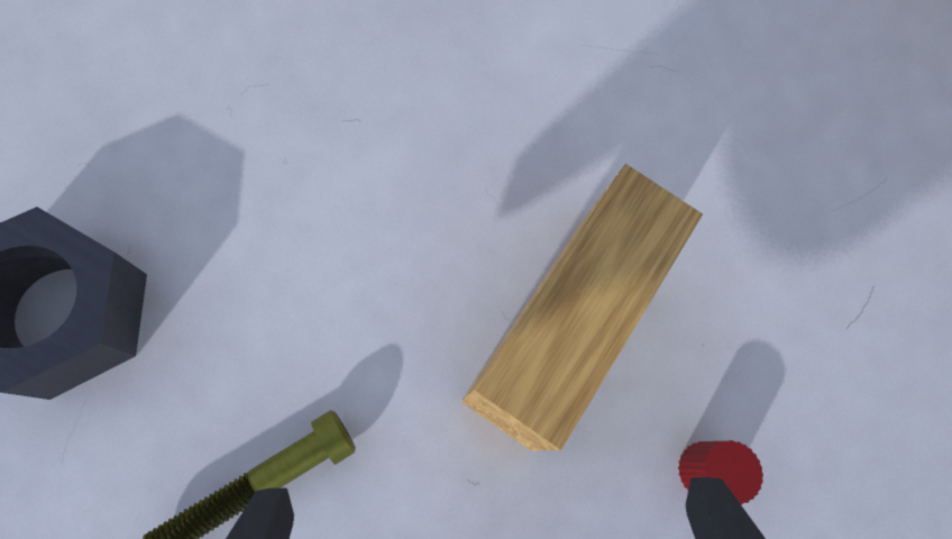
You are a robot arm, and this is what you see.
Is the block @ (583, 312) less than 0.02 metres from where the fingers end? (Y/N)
N
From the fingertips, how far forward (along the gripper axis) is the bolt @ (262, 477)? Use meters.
Approx. 0.026 metres
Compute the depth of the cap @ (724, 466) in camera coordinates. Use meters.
Approx. 0.157 metres
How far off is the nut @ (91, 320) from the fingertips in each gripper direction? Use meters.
Left 0.091 metres / up 0.011 metres / forward 0.042 metres
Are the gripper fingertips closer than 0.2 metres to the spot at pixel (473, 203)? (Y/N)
Y
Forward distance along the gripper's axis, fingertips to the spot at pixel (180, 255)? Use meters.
Approx. 0.073 metres
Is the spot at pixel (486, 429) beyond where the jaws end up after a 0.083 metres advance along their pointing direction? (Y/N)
N
